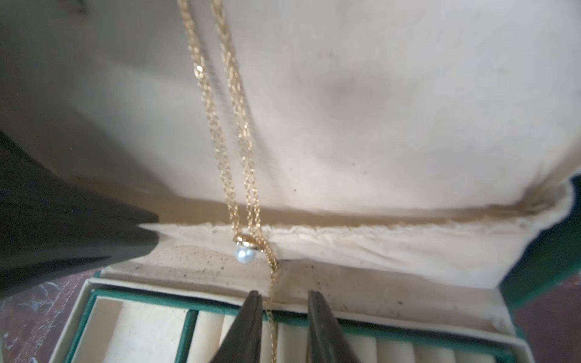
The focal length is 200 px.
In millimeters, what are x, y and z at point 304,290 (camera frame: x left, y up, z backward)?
(-11, -54, -110)

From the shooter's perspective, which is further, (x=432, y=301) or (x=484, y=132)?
(x=432, y=301)

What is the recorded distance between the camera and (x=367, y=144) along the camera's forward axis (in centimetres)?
7.1

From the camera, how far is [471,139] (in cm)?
6.4

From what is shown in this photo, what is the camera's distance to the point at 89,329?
12.1cm

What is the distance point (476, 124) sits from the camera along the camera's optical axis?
0.061 meters

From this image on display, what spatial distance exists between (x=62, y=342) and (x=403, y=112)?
0.668 ft

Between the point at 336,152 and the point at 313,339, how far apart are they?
6.8 cm

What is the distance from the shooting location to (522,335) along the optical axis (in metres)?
0.086

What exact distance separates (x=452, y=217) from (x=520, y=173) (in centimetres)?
2.5

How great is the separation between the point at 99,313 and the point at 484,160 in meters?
0.204

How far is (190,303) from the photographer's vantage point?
4.50 inches

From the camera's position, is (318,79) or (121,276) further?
(121,276)

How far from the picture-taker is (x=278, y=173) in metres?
0.087

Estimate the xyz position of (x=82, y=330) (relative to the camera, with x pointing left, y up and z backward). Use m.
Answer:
(0.118, -0.081, -0.120)

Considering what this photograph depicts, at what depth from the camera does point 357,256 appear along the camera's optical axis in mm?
88

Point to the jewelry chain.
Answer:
(242,131)

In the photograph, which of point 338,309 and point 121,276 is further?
point 121,276
